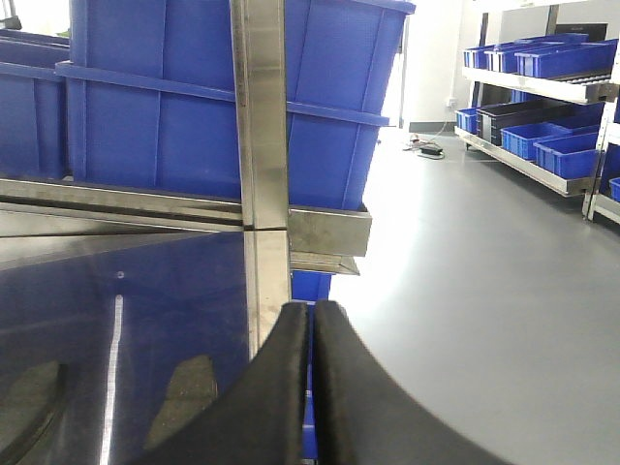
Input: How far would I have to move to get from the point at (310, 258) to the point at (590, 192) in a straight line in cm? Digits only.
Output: 287.9
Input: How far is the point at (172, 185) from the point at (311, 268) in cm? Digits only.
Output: 25.0
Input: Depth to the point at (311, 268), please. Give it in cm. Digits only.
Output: 77.0
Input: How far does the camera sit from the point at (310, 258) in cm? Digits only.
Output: 75.8
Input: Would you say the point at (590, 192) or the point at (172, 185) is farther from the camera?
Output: point at (590, 192)
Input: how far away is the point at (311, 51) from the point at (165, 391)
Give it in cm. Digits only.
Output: 49.4
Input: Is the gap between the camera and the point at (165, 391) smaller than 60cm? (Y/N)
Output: Y.
